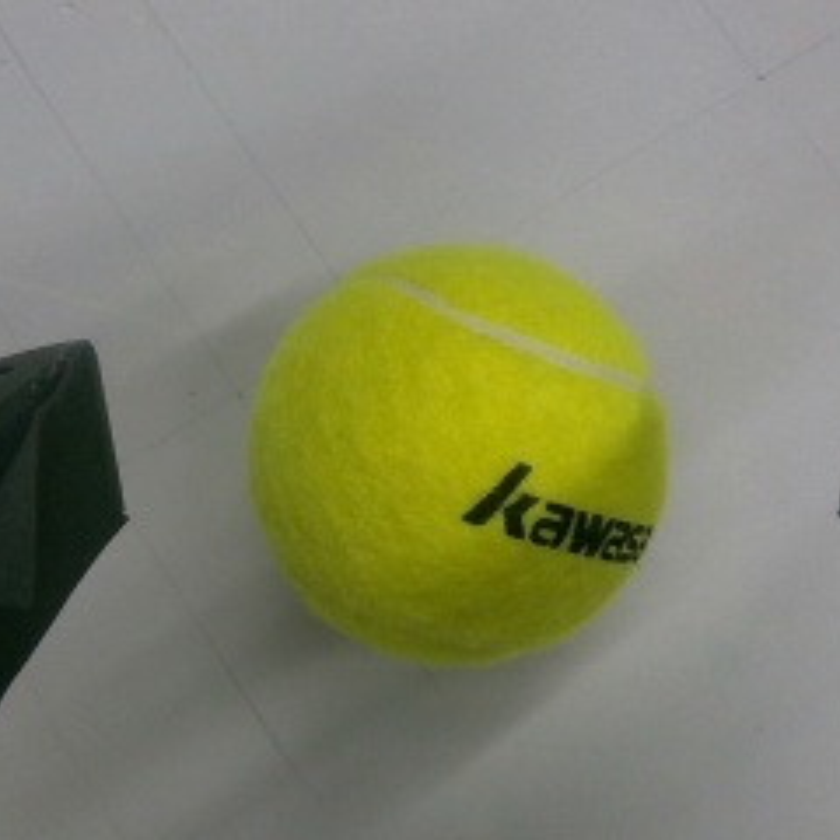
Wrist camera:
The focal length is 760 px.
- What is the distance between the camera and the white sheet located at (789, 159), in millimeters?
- Around 189 mm.
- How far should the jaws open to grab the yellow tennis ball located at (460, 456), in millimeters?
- I'd put it at 58 mm.
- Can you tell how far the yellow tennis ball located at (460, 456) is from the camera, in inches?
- It's about 3.7 in away.
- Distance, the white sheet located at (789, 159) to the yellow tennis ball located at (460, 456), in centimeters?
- roughly 14.4 cm
